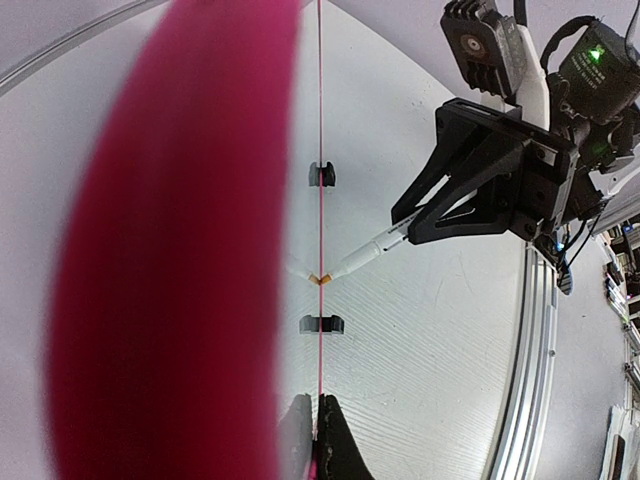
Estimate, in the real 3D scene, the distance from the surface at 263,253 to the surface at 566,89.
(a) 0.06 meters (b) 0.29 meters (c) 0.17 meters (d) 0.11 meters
b
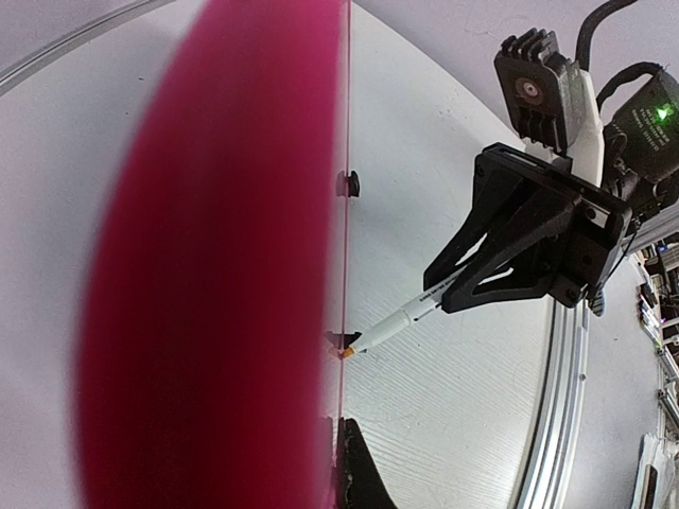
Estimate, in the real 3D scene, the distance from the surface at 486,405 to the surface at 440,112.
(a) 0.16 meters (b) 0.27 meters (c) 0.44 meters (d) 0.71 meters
c
